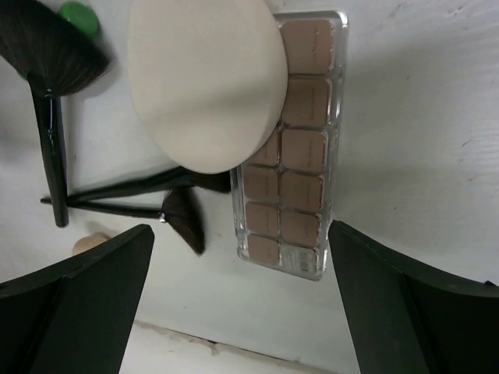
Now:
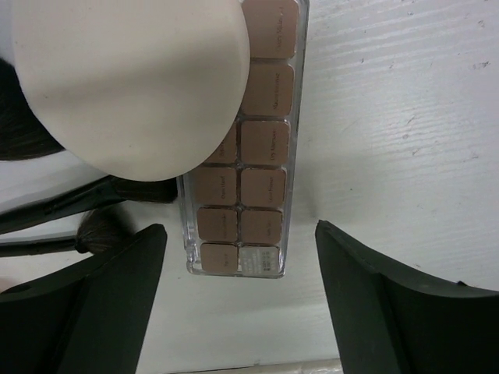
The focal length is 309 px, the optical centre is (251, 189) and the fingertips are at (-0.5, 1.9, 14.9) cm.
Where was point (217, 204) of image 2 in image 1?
[261, 201]
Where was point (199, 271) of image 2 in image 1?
[248, 258]
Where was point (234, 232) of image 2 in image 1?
[276, 228]
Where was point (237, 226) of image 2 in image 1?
[279, 223]
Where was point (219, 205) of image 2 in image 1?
[263, 202]
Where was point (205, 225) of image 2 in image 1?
[252, 218]
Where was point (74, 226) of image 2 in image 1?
[160, 200]
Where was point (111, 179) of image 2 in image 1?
[185, 168]
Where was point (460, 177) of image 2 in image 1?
out of view
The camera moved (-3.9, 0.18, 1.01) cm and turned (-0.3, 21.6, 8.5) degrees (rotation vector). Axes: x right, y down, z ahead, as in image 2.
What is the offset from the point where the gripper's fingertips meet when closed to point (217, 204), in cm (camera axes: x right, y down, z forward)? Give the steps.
Match in image 1: (261, 201)
Lens distortion: small
Corrected for the turn = (261, 201) rotated by (0.3, -21.6, -8.5) degrees = (142, 207)
Disparity in x = 142 - 217 = -75 px
Pixels from centre = 142 - 251 = -109 px
Depth = (focal length * move right - pixels from centre * move ahead) / disparity = (309 * (-3.9) - (-109) * 1.01) / (-75) = (-1205.1 - (-110.09)) / (-75) = -1095.01 / (-75) = 14.6 cm
Right of the camera = (x - centre x) * depth / focal length = (217 - 251) * 14.6 / 309 = -1.6 cm
Down from the camera = (y - centre y) * depth / focal length = (204 - 189) * 14.6 / 309 = 0.7 cm
From the fingertips = (right, down, depth) - fingertips = (-1.6, 0.7, 14.6) - (-0.5, 1.9, 14.9) = (-1.1, -1.2, -0.3) cm
Between the fingers? maybe
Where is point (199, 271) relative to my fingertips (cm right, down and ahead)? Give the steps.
Match in image 1: (248, 258)
Lens distortion: small
Corrected for the turn = (248, 258) rotated by (0.3, -21.6, -8.5) degrees = (137, 270)
Disparity in x = 137 - 199 = -62 px
Pixels from centre = 137 - 251 = -114 px
Depth = (focal length * move right - pixels from centre * move ahead) / disparity = (309 * (-3.9) - (-114) * 1.01) / (-62) = (-1205.1 - (-115.14)) / (-62) = -1089.96 / (-62) = 17.6 cm
Right of the camera = (x - centre x) * depth / focal length = (199 - 251) * 17.6 / 309 = -3.0 cm
Down from the camera = (y - centre y) * depth / focal length = (271 - 189) * 17.6 / 309 = 4.7 cm
From the fingertips = (right, down, depth) - fingertips = (-3.0, 4.7, 17.6) - (-0.5, 1.9, 14.9) = (-2.5, 2.8, 2.7) cm
Between the fingers? no
